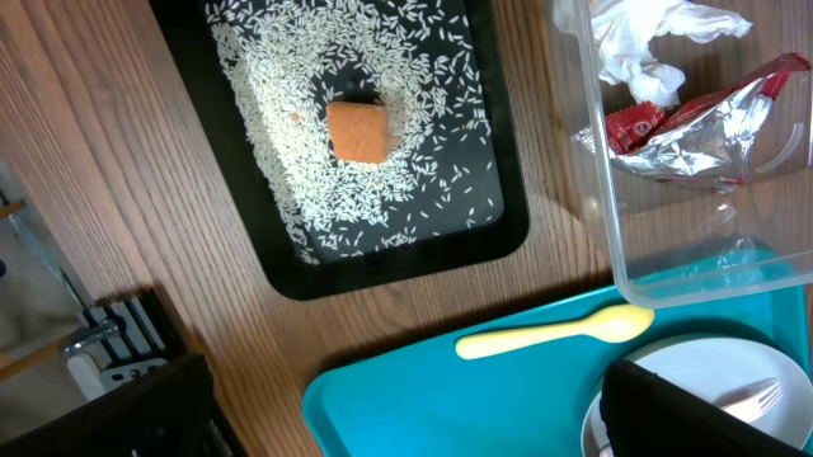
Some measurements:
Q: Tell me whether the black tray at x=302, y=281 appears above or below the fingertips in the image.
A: The black tray at x=302, y=281 appears above the fingertips in the image.
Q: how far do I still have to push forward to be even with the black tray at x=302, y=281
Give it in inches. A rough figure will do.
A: 8 inches or so.
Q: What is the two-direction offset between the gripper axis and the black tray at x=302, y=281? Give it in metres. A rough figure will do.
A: Shift 0.08 metres left and 0.10 metres down.
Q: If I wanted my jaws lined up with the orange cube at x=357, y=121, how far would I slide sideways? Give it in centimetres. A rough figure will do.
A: Close to 3 centimetres left.
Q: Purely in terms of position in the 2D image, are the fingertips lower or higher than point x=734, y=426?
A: In the 2D image, the fingertips appear higher than point x=734, y=426.
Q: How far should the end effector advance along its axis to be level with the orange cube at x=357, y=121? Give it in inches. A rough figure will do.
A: Roughly 8 inches ahead of the tips.
